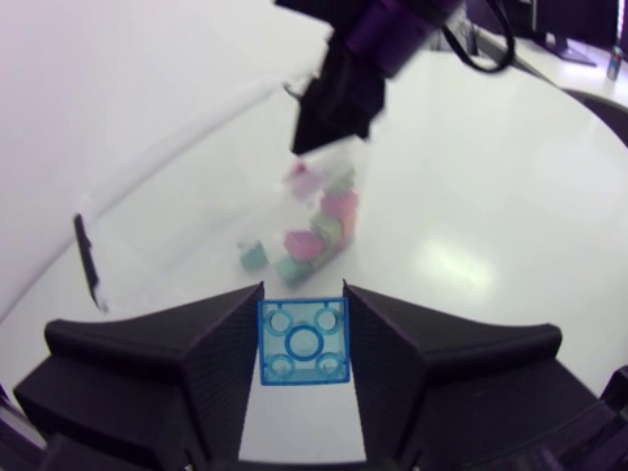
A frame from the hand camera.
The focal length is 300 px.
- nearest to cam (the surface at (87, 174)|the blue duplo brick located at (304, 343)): The blue duplo brick located at (304, 343).
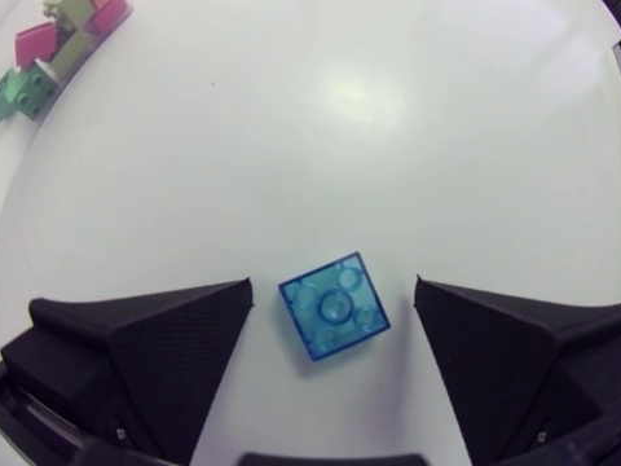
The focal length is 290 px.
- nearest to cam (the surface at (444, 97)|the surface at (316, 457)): The surface at (316, 457).
